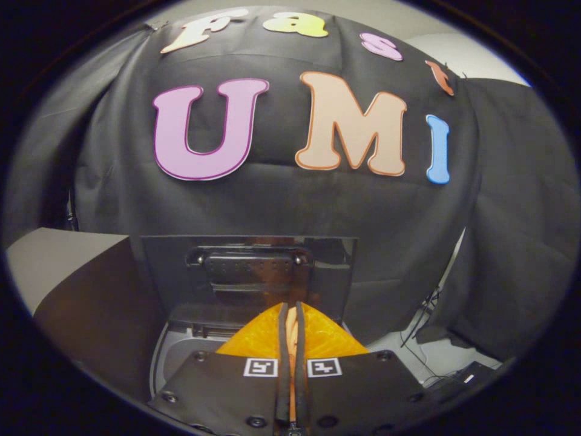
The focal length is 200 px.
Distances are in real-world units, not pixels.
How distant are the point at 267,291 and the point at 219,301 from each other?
90 millimetres

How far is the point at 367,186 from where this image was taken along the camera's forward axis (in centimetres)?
49.2

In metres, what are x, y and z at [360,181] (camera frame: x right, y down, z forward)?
(0.179, -0.110, 0.483)

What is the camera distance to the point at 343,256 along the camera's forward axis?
30.9 cm

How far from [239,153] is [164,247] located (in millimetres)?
282

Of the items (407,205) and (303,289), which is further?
(407,205)

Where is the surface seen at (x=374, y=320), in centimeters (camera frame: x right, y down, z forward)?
(35.1, 49.1, 67.2)

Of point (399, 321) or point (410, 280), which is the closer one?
point (410, 280)

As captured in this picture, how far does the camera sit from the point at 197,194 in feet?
1.494

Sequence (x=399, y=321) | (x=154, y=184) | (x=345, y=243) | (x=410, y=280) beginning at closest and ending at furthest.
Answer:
1. (x=345, y=243)
2. (x=154, y=184)
3. (x=410, y=280)
4. (x=399, y=321)

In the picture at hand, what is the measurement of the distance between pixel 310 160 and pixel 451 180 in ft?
1.840

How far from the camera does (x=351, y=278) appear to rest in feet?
1.057

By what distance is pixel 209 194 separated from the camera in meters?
0.456

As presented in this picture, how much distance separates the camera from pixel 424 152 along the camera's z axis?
49.0 centimetres

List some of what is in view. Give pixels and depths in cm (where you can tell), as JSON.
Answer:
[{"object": "washing machine lid", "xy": [249, 272], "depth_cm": 27.9}, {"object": "orange clothes", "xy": [258, 343]}]

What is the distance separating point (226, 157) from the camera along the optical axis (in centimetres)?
42.1

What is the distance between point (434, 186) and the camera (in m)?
0.535

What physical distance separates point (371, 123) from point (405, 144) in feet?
0.448
